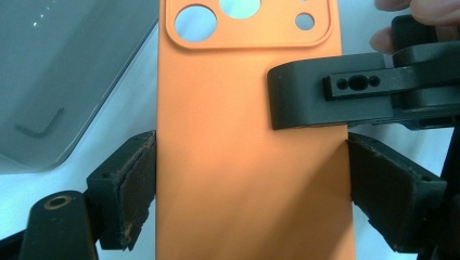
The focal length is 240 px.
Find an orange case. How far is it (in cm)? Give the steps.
Pixel: (254, 202)
Edge pixels: (157, 130), (346, 130)
Span in the image = 346 − 157 = 189 px
Physical span ≈ 6.7 cm
Distance = focal length × physical span / span in the image = 240 × 6.7 / 189 = 8.5 cm
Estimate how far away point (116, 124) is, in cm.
15.0
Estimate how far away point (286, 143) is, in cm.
8.2
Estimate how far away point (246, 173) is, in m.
0.081
